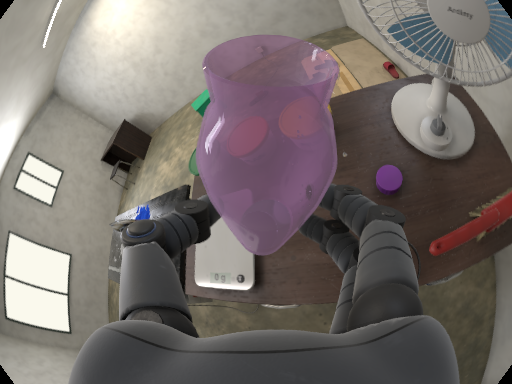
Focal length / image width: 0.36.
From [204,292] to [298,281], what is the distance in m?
0.237

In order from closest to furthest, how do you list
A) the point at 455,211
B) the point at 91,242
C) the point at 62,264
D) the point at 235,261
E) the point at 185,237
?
the point at 185,237 < the point at 455,211 < the point at 235,261 < the point at 62,264 < the point at 91,242

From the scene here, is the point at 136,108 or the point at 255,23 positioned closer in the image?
the point at 255,23

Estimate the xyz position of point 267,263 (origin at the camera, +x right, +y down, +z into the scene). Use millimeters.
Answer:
(22, 139, 344)

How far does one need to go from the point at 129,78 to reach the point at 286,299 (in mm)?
3652

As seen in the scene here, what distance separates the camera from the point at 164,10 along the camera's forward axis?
54.47 inches

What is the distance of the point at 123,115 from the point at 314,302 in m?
4.309

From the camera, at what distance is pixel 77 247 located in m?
2.169

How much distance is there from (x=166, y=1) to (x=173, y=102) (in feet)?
6.135

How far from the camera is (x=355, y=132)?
341 mm

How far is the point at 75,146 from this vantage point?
7.960ft

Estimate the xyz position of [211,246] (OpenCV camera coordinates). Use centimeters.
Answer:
(-10.3, 12.6, 41.0)

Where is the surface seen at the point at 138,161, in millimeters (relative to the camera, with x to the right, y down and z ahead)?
(-2472, -642, 3341)

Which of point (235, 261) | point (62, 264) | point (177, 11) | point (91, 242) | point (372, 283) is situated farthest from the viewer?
point (91, 242)

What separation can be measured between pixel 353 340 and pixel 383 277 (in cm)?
2.6

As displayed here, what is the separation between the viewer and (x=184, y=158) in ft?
7.251

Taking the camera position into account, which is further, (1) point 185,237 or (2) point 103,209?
(2) point 103,209

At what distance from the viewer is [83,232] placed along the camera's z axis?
7.746 ft

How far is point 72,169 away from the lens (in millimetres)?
2345

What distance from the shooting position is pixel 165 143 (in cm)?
278.7

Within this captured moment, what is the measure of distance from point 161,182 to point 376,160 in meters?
2.554

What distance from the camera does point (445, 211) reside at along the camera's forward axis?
196 millimetres
